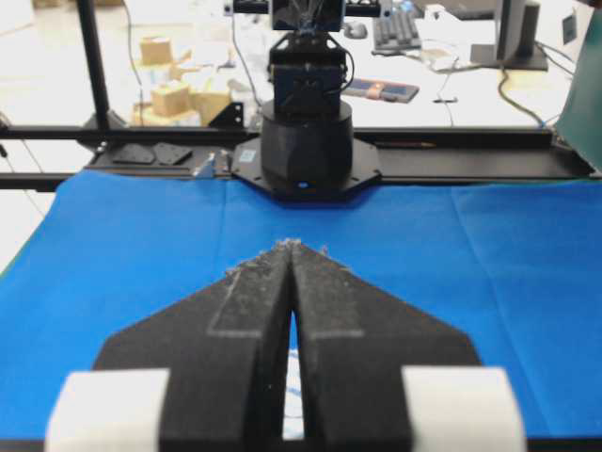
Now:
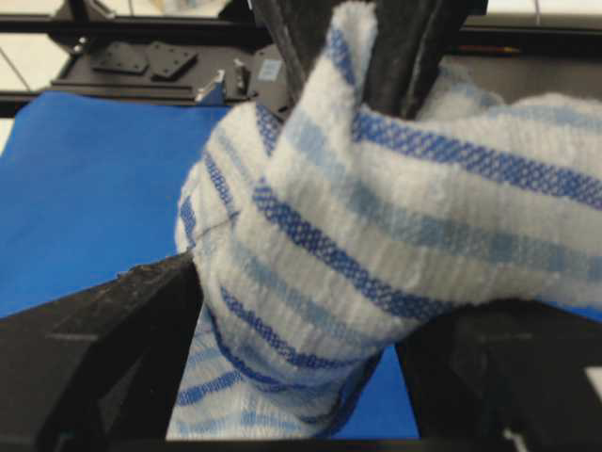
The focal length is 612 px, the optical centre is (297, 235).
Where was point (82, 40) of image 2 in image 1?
[103, 143]
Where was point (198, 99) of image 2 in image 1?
[194, 174]
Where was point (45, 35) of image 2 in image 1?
[74, 140]
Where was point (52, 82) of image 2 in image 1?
[84, 167]
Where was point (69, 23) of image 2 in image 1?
[94, 131]
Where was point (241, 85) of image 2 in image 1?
[226, 168]
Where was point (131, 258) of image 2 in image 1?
[148, 269]
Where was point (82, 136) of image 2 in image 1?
[109, 198]
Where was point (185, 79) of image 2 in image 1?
[184, 165]
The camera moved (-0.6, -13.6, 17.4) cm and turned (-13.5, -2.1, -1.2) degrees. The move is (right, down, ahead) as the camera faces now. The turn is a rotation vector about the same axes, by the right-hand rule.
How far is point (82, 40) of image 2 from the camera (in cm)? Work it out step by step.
In image 1: (103, 143)
Lens distortion: small
With the camera's turn undone = (103, 143) rotated by (13.5, 2.1, 1.2) degrees = (119, -15)
Parallax in y = -15 - 40 = -55 px
Pixels from centre = -15 - 235 = -250 px
Depth = (focal length * move down - pixels from centre * move ahead) / parallax = (612 * (-13.6) - (-250) * 17.4) / (-55) = (-8323.2 - (-4350)) / (-55) = -3973.2 / (-55) = 72.2 cm
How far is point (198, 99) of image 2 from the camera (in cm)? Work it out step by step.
In image 1: (194, 174)
Lens distortion: small
With the camera's turn undone = (194, 174) rotated by (13.5, 2.1, 1.2) degrees = (215, 21)
Parallax in y = 21 - 99 = -78 px
Pixels from centre = 21 - 235 = -214 px
Depth = (focal length * move down - pixels from centre * move ahead) / parallax = (612 * (-13.6) - (-214) * 17.4) / (-78) = (-8323.2 - (-3723.6)) / (-78) = -4599.6 / (-78) = 59.0 cm
